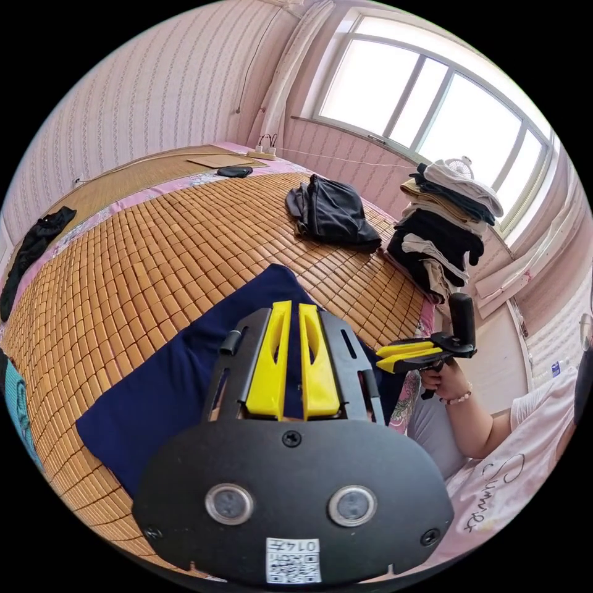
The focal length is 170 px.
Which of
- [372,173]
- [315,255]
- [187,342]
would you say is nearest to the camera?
[187,342]

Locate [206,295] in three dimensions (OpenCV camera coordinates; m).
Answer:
(-0.164, -0.012, 0.285)

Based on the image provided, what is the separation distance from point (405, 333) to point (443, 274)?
0.242m

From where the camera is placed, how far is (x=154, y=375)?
0.585 ft

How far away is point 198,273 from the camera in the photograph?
30.4 cm

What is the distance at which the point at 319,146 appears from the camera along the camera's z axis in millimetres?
1245

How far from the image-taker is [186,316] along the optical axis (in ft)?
0.833

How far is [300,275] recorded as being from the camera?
36.3cm

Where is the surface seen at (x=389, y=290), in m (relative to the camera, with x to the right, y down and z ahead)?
(0.241, -0.032, 0.423)

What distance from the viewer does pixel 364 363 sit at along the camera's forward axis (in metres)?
0.077

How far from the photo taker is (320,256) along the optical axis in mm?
420

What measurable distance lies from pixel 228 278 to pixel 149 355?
0.196 metres

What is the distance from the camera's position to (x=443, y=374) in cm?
22.0

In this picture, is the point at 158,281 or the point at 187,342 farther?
the point at 158,281

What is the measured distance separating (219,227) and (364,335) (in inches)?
16.58

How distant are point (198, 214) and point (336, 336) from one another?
508 mm

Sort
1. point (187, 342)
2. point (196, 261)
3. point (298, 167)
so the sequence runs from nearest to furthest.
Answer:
1. point (187, 342)
2. point (196, 261)
3. point (298, 167)

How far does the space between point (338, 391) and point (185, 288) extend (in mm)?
317

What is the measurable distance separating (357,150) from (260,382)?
1751mm

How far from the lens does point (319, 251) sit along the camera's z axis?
432 mm

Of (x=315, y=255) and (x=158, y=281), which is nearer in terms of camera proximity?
(x=158, y=281)

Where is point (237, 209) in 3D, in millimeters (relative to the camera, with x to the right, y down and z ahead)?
(-185, -282, 466)

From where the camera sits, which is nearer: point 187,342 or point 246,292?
point 187,342
